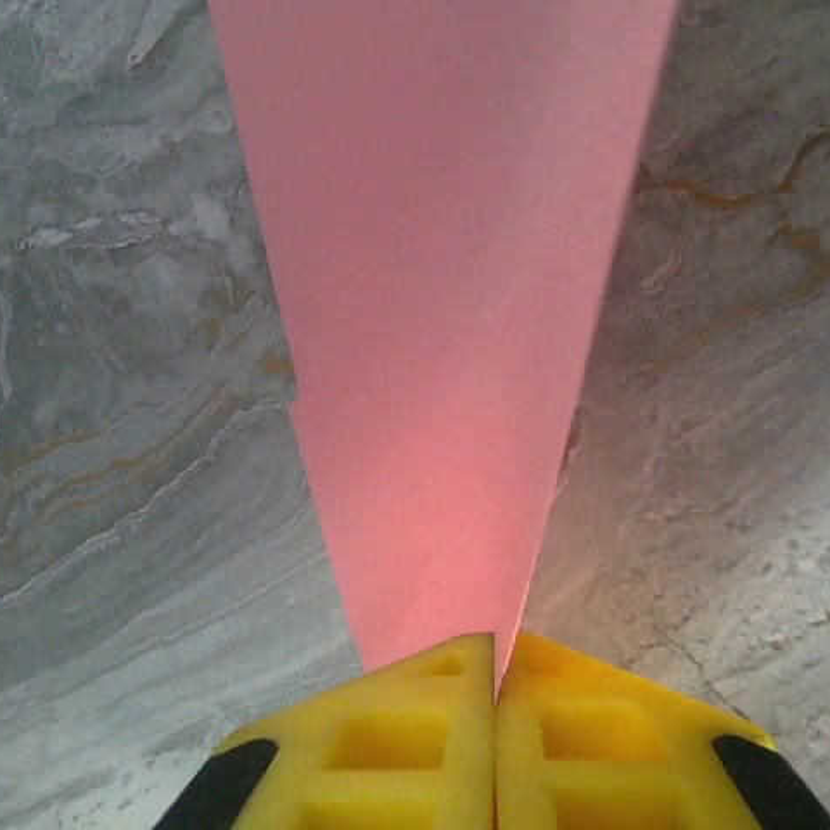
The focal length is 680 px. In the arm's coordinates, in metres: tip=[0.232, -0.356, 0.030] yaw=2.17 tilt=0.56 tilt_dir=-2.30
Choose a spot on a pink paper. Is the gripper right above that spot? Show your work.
Pink paper: at (441, 147)
Going straight down, the gripper lands at: (504, 648)
Offset right in the image ≈ -0.009 m
Offset up in the image ≈ 0.080 m
Image right, in the arm's axes = (cos(yaw), sin(yaw)) = (cos(2.17), sin(2.17)) = (-0.564, 0.826)
Image up, in the arm's axes = (-sin(yaw), cos(yaw)) = (-0.826, -0.564)
Move = offset right * image right + offset up * image up = -0.009 * (-0.564, 0.826) + 0.080 * (-0.826, -0.564) = (-0.061, -0.053) m
New position = tip + move = (0.232, -0.356) + (-0.061, -0.053) = (0.171, -0.409) m
Distance to move = sqrt((-0.061)^2 + (-0.053)^2) = 0.081 m
Lined up (within 0.02 m)? 0.081 >= 0.02, so no
